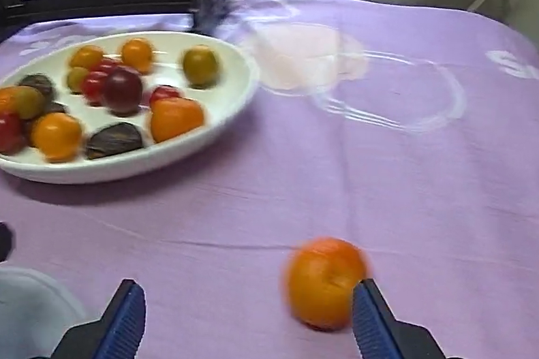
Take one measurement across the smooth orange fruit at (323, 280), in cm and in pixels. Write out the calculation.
Actual size ≈ 4.4 cm
Edge pixels: (306, 324), (340, 239)
Size in pixels = sqrt((340 - 306)^2 + (324 - 239)^2) = 92 px
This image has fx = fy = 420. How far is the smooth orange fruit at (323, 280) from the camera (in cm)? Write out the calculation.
Distance from the camera = focal length * actual size / size in pixels = 420 * 4.4 / 92 = 20.1 cm
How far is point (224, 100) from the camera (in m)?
0.360
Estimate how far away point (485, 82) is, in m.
0.378
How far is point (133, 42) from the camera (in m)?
0.400
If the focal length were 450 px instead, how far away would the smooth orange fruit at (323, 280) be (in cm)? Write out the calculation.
Distance from the camera = focal length * actual size / size in pixels = 450 * 4.4 / 92 = 21.5 cm
